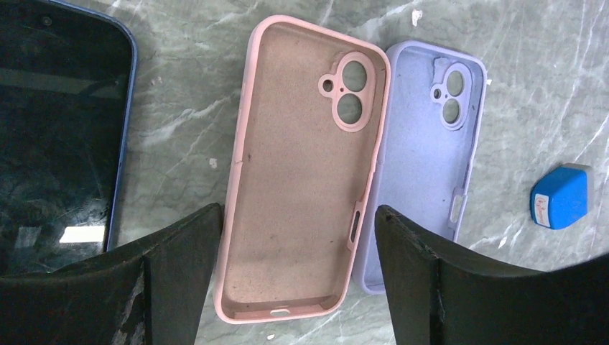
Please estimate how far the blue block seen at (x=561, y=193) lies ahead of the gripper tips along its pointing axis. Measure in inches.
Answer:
around 2.5 in
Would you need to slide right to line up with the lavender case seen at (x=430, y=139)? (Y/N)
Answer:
Y
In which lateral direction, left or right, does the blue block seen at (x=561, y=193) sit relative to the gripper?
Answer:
right
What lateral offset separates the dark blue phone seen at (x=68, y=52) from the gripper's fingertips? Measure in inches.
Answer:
3.2 in to the left
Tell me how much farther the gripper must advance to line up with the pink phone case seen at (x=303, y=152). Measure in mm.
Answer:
around 29 mm
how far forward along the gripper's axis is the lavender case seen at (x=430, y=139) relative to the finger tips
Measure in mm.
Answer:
around 61 mm
